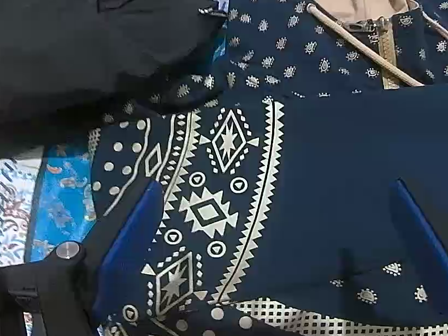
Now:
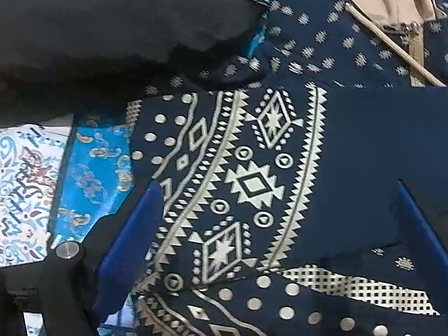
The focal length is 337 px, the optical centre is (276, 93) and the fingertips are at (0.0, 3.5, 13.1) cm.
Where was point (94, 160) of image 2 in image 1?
[63, 190]
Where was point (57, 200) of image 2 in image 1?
[31, 232]
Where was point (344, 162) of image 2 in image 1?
[303, 183]
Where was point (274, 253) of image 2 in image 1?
[225, 285]
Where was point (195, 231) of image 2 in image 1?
[148, 263]
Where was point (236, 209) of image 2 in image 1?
[189, 239]
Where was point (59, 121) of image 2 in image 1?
[30, 153]
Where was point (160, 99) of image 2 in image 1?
[117, 127]
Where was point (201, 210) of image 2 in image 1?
[154, 241]
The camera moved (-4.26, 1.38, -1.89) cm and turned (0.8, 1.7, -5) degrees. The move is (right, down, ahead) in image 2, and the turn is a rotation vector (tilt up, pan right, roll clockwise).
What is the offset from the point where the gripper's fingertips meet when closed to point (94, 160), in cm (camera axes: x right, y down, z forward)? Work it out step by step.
In image 1: (63, 190)
Lens distortion: too large to triangulate
Depth by eye ≈ 24.9 cm
Right of the camera ≈ -15.3 cm
Down from the camera ≈ 5.6 cm
Offset = (right, down, depth) - fingertips = (-15.3, 5.6, 24.9) - (0.0, 3.5, 13.1) = (-15.3, 2.1, 11.8) cm
Between the fingers? no
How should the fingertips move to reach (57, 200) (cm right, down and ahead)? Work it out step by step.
In image 1: (31, 232)
Lens distortion: too large to triangulate
Depth by eye ≈ 21.4 cm
Right of the camera ≈ -17.3 cm
Down from the camera ≈ 8.4 cm
Offset = (right, down, depth) - fingertips = (-17.3, 8.4, 21.4) - (0.0, 3.5, 13.1) = (-17.3, 4.9, 8.3) cm
Between the fingers? no
